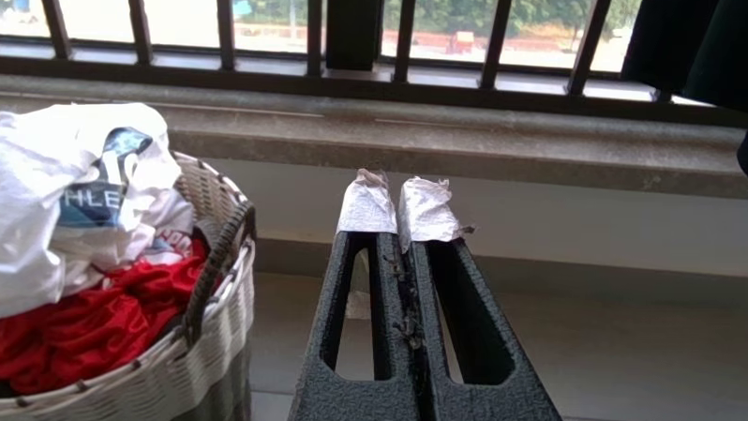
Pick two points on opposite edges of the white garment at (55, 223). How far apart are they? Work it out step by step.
True span ≈ 15.5 cm
Endpoints: (19, 114), (77, 291)
Span in the image = √((77 - 19)² + (291 - 114)²) = 186 px
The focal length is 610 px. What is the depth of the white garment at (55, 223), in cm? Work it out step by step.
Distance = focal length · true span / span in the image = 610 · 15.5 / 186 = 50.8 cm
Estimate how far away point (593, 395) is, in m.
0.863
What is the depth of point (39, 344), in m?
0.491
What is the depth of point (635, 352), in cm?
92.1
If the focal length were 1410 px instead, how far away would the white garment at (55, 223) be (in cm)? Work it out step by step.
Distance = focal length · true span / span in the image = 1410 · 15.5 / 186 = 117.5 cm
